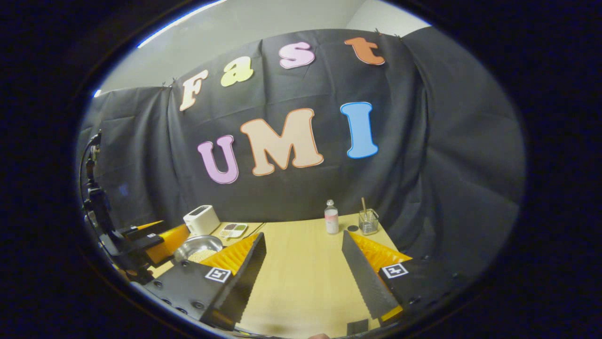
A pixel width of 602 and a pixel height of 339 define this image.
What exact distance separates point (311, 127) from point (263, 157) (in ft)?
0.940

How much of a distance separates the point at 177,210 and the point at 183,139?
1.923 ft

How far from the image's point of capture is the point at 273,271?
1.463 ft

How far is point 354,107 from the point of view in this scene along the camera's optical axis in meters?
0.615

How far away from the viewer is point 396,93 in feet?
1.835

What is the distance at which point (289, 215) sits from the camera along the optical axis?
32.26 inches

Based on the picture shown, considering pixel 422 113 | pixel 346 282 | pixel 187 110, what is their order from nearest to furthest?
pixel 346 282
pixel 422 113
pixel 187 110

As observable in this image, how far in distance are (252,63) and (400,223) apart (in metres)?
1.381

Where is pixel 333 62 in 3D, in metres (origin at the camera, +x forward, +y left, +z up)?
(0.550, -0.160, 0.632)

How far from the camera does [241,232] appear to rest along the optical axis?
2.422ft

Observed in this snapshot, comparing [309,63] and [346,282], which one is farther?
[309,63]

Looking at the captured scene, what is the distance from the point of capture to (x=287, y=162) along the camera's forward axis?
2.380 ft

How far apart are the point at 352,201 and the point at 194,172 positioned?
0.976 m

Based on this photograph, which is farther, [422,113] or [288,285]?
[422,113]

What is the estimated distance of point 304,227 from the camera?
746 mm

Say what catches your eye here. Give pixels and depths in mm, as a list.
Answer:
- pot [197,247]: 516 mm

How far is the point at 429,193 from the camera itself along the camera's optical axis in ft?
1.950

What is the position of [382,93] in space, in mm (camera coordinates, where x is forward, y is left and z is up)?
(576, -407, 454)
